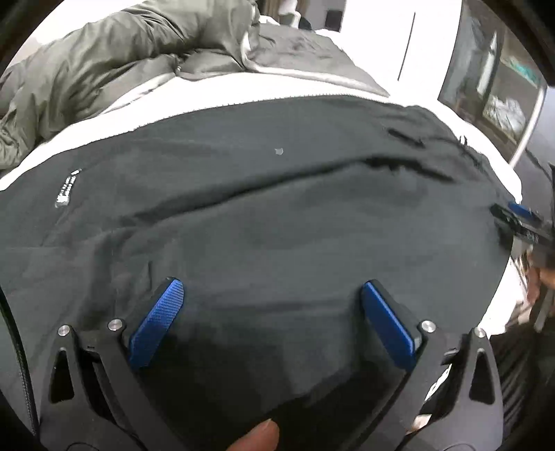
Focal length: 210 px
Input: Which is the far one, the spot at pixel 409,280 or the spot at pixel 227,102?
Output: I'd go with the spot at pixel 227,102.
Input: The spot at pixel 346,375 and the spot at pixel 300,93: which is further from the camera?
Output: Farther: the spot at pixel 300,93
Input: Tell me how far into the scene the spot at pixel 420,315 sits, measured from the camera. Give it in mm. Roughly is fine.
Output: About 104 millimetres.
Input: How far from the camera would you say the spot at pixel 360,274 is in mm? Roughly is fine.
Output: Around 123 millimetres.
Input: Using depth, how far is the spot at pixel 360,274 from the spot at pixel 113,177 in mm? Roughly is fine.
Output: Close to 256 millimetres.
